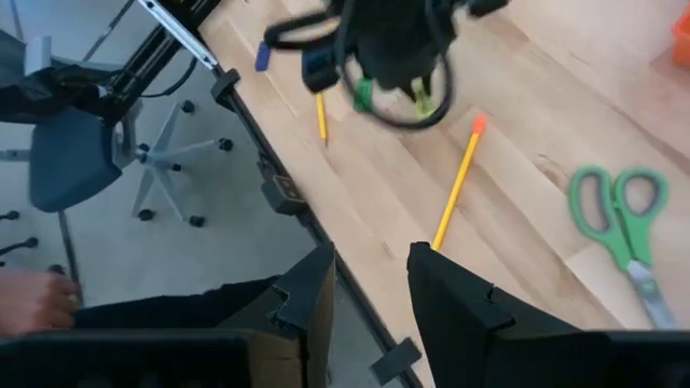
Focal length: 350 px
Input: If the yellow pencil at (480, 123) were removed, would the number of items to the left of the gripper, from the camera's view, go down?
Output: no
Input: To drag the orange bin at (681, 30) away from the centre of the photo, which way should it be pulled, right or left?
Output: right
